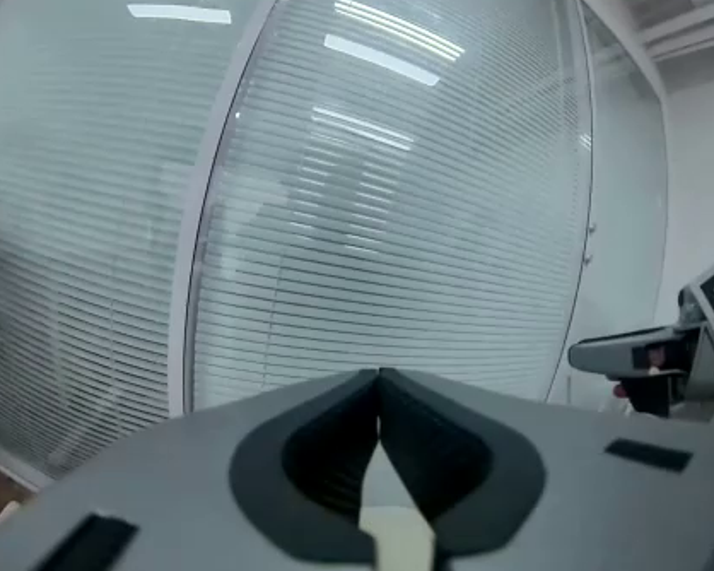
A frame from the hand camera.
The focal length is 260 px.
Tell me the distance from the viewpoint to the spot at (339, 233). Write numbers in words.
Four hundred thirty-two millimetres

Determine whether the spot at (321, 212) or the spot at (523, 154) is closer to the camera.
The spot at (321, 212)

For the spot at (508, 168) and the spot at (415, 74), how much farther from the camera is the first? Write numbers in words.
Ninety-eight millimetres

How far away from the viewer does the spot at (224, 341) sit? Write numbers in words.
Four hundred thirty-two millimetres

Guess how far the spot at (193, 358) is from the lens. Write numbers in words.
Four hundred twenty-three millimetres

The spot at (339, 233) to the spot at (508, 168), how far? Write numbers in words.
Four hundred thirteen millimetres

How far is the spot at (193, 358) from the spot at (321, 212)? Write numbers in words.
Three hundred forty-four millimetres

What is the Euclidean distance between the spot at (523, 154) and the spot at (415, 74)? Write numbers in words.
Three hundred twenty millimetres

